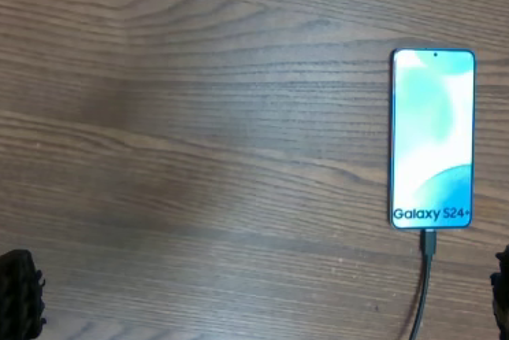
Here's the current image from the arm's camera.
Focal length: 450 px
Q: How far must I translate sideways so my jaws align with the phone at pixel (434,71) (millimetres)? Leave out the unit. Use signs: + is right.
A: +154
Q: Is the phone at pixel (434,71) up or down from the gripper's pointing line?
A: down
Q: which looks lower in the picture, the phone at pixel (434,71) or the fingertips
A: the fingertips
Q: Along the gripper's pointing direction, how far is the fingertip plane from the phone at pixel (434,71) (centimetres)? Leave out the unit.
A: 29.5
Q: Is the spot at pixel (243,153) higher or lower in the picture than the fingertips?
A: higher
